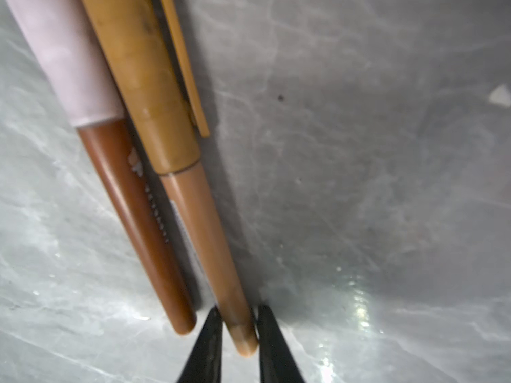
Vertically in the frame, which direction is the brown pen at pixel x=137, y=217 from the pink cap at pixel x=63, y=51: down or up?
down
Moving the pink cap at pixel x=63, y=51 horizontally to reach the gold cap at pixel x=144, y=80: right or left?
right
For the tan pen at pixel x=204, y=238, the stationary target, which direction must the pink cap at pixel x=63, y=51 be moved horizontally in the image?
right
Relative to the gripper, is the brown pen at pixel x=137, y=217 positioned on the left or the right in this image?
left
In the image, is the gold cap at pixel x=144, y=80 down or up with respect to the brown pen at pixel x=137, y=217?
up
